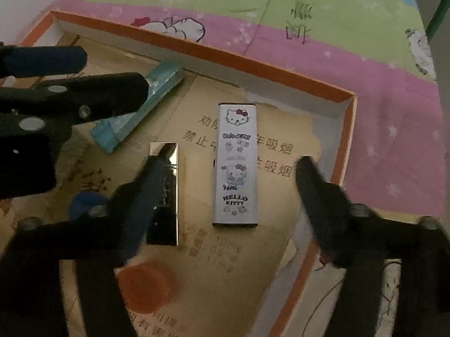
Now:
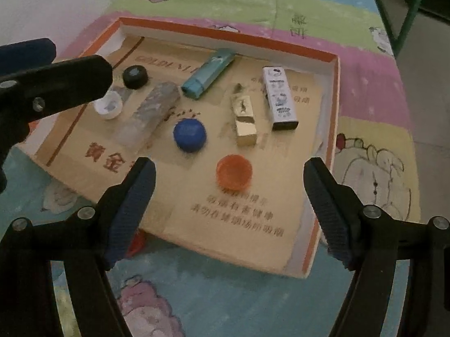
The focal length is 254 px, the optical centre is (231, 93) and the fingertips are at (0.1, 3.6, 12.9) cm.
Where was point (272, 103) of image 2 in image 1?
[218, 183]
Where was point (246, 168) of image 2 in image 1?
[160, 284]
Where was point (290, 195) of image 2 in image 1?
[224, 326]
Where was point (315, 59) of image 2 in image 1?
[315, 96]
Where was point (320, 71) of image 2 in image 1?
[323, 111]
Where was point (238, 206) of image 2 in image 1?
[149, 325]
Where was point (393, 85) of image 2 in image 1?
[433, 135]
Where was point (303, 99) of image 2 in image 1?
[281, 169]
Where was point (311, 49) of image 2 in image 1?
[310, 80]
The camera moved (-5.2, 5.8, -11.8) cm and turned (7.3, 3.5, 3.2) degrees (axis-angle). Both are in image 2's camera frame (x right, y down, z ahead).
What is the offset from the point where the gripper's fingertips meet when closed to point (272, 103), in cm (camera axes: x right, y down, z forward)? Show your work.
Same point in image 1: (218, 183)
Lens distortion: small
With the camera's turn undone = (218, 183) rotated by (-7.3, -3.5, -3.2) degrees = (207, 223)
Parallax in y = 223 - 103 = 120 px
Pixels from centre = 223 - 93 = 130 px
Depth = (focal length * move down - pixels from centre * move ahead) / parallax = (254 * 5.8 - 130 * (-11.8)) / 120 = (1473.2 - (-1534)) / 120 = 3007.2 / 120 = 25.1 cm
Right of the camera = (x - centre x) * depth / focal length = (272 - 231) * 25.1 / 254 = 4.1 cm
Down from the camera = (y - centre y) * depth / focal length = (103 - 93) * 25.1 / 254 = 1.0 cm
From the fingertips = (right, down, depth) - fingertips = (4.1, 1.0, 25.1) - (0.1, 3.6, 12.9) = (4.0, -2.6, 12.2) cm
Between the fingers? no
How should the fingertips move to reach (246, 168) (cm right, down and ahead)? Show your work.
Same point in image 1: (160, 284)
Lens distortion: too large to triangulate
Depth by eye ~ 20.2 cm
Right of the camera = (x - centre x) * depth / focal length = (246 - 231) * 20.2 / 254 = 1.2 cm
Down from the camera = (y - centre y) * depth / focal length = (168 - 93) * 20.2 / 254 = 6.0 cm
From the fingertips = (right, down, depth) - fingertips = (1.2, 6.0, 20.2) - (0.1, 3.6, 12.9) = (1.1, 2.4, 7.3) cm
Between the fingers? no
